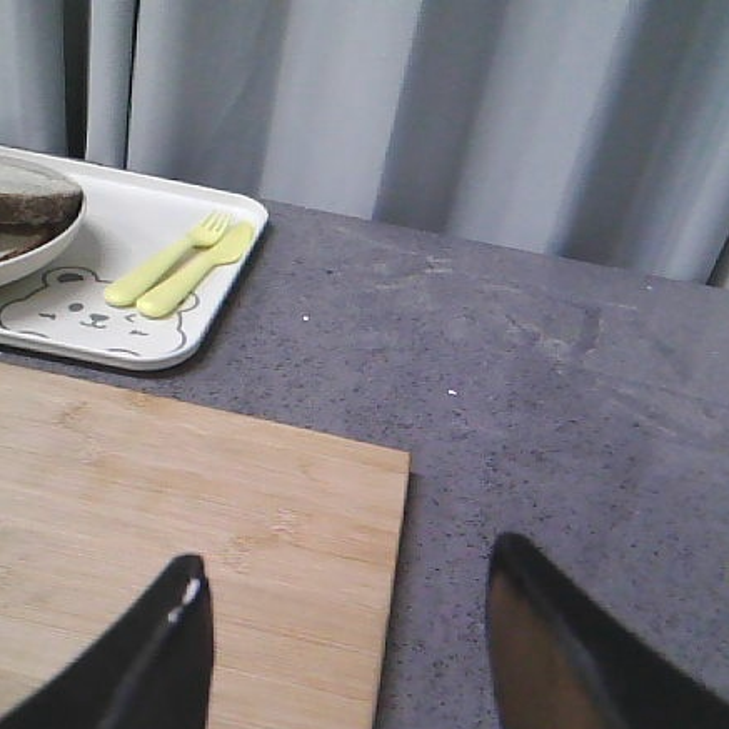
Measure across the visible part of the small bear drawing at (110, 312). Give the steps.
Real size ≈ 10.2 cm
Opposite edges: (27, 294), (180, 328)
Size in pixels = √((180 - 27)² + (328 - 294)²) = 157 px
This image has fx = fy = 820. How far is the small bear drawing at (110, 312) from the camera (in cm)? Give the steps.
Distance = focal length · real size / size in pixels = 820 · 10.2 / 157 = 53.3 cm
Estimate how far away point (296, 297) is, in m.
0.589
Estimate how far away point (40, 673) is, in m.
0.299
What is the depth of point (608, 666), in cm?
7.9
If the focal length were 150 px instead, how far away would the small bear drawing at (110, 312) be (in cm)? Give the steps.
Distance = focal length · real size / size in pixels = 150 · 10.2 / 157 = 9.7 cm
